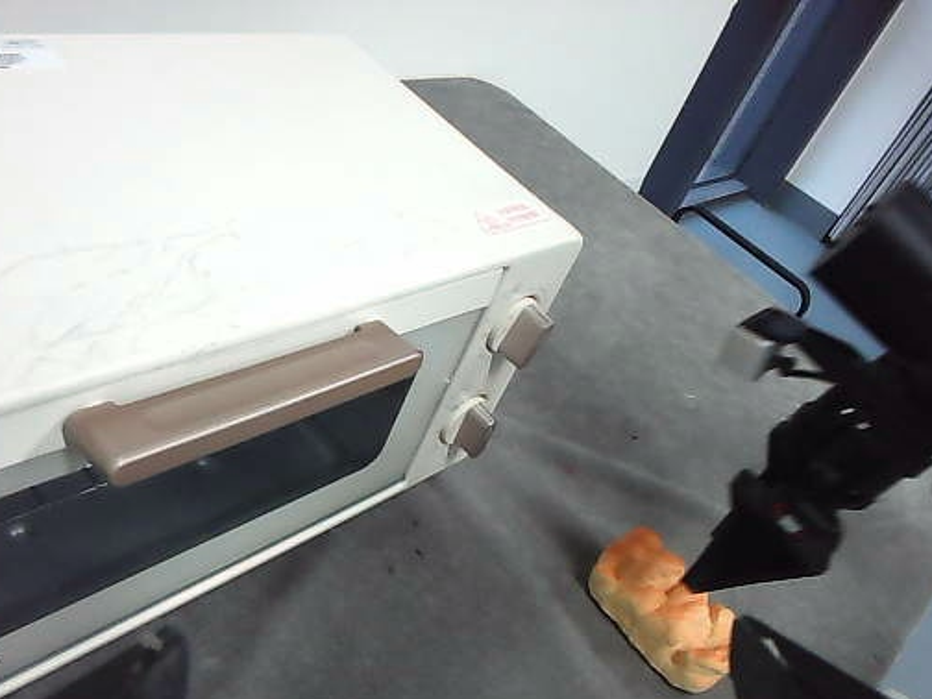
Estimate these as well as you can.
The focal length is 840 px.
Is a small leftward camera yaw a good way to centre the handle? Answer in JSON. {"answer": "yes"}
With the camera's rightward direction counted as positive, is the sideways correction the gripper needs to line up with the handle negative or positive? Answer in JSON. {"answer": "negative"}
